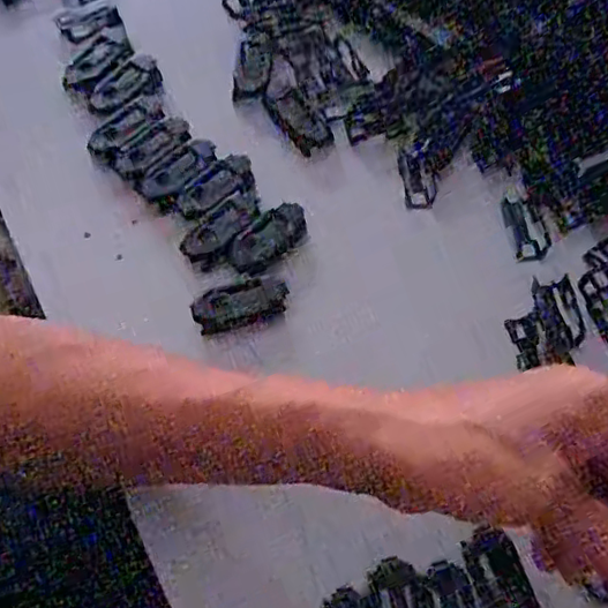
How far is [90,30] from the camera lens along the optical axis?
447 millimetres

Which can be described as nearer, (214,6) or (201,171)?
(201,171)

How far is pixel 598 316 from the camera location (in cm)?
36.8

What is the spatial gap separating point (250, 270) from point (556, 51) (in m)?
0.22

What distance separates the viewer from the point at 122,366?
0.915 ft

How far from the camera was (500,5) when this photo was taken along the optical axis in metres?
0.42

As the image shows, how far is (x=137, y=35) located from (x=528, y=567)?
0.38 m

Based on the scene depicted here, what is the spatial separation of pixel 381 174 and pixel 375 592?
0.748ft

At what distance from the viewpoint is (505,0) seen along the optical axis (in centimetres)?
42.4

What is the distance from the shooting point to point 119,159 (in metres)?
0.40

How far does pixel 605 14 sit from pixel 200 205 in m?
0.26

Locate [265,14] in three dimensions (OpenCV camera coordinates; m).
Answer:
(-0.025, -0.189, 0.451)

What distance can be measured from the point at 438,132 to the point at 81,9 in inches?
9.85

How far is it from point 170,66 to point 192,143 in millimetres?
64

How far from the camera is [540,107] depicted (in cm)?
40.4

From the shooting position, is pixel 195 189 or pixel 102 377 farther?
pixel 195 189

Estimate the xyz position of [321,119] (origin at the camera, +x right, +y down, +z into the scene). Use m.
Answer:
(0.010, -0.112, 0.419)

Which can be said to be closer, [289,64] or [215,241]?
[215,241]

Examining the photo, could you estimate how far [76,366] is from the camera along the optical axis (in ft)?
0.90

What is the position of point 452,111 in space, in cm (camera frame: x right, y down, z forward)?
(9.0, -11.6, 41.5)

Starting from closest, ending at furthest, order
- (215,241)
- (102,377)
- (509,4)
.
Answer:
(102,377)
(215,241)
(509,4)

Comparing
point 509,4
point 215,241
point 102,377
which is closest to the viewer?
point 102,377

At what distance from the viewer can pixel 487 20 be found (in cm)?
42.5
